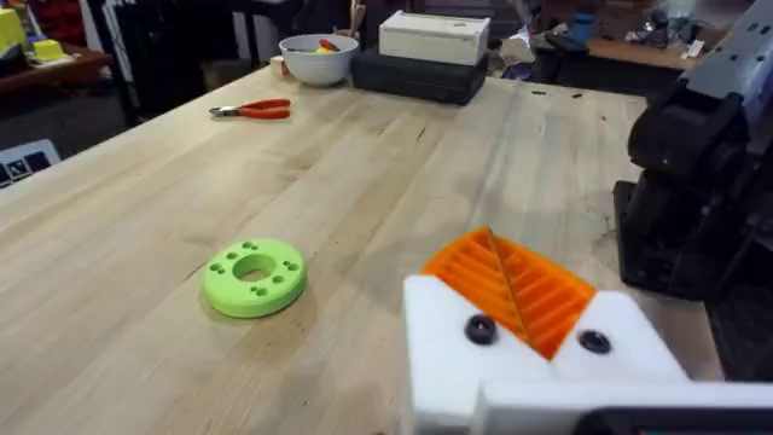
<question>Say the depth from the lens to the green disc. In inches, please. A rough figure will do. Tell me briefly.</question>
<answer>About 16 in from the camera.</answer>
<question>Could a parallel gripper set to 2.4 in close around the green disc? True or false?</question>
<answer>False.</answer>
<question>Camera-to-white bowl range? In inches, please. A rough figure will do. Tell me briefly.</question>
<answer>Its depth is about 32 in.</answer>
